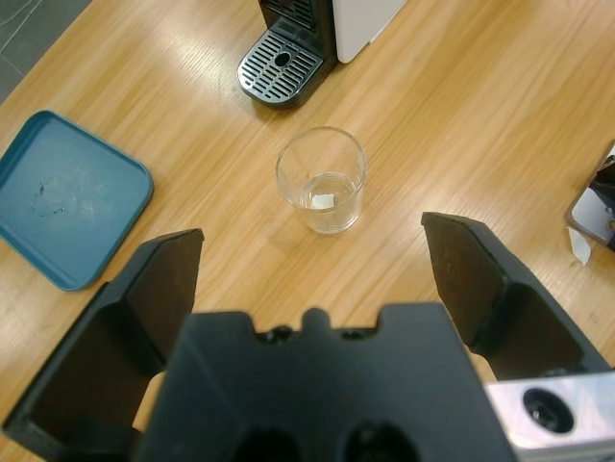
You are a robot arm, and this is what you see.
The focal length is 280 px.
<question>Checking: how far is the spot at (249, 215) from my camera right now?
A) 315 millimeters
B) 223 millimeters</question>
<answer>A</answer>
<question>For the log: distance between the spot at (6, 155) and the teal tray located at (63, 210)?
A) 94 millimeters
B) 67 millimeters
C) 133 millimeters</question>
<answer>C</answer>
<question>How far away from the viewer does the teal tray located at (63, 210) sit?
A) 351 millimeters
B) 640 millimeters</question>
<answer>A</answer>
<question>I need to know which of the spot at (302, 26) and the spot at (222, 56) is farther from the camera.
A) the spot at (222, 56)
B) the spot at (302, 26)</question>
<answer>A</answer>
